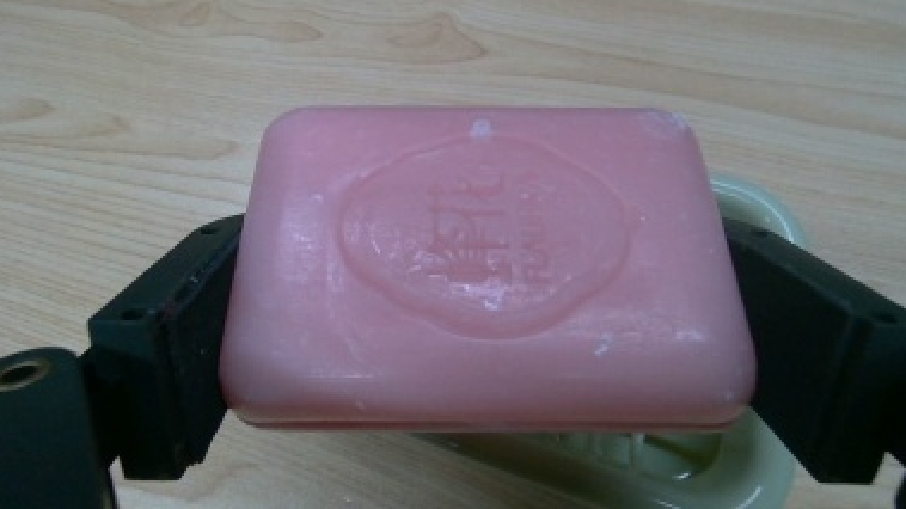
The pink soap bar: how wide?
4.8 centimetres.
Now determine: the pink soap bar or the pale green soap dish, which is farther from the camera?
The pale green soap dish.
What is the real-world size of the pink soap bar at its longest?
7.2 centimetres.
